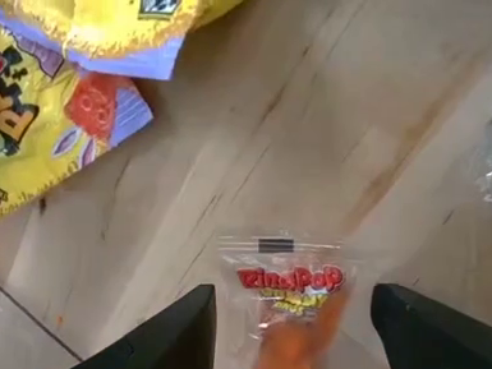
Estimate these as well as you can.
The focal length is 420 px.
To reach the yellow packet at (58, 112), the hand has to go left.
In the pointing direction, the distance still to close between the jaws and the yellow packet at (58, 112) is 3 cm.
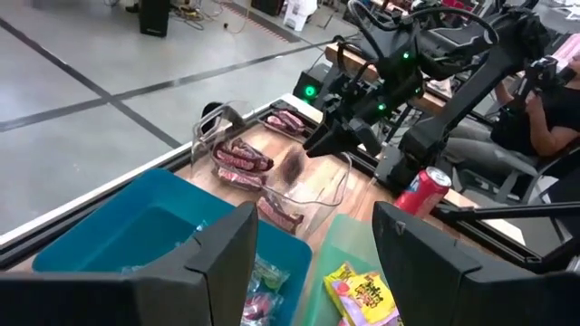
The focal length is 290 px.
To reach the brown Payday candy bar at (286, 221), the hand has to go left.
In the pointing direction, the distance still to close between the jaws and the brown Payday candy bar at (286, 221) is 34 cm.
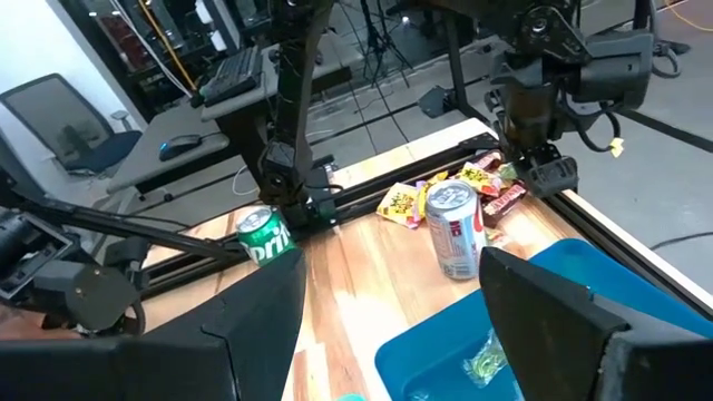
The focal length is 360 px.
To reach the green can at (263, 234), the hand has to go left.
In the pointing direction, the distance still to close between the jaws and the blue bin at (421, 357) is 20 cm.
